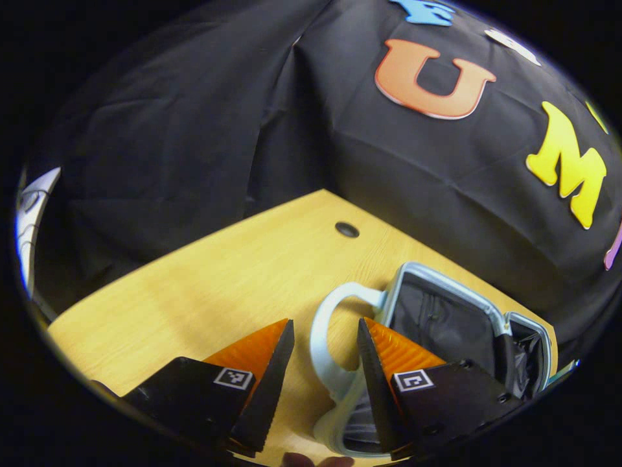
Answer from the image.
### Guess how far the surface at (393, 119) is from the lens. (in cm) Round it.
39 centimetres

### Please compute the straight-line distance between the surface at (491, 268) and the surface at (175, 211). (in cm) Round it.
87 centimetres

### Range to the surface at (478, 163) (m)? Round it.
0.33 metres

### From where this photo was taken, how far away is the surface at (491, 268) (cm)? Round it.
39 centimetres

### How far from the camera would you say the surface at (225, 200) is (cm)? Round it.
54 centimetres

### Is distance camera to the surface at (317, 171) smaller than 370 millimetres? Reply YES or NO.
NO

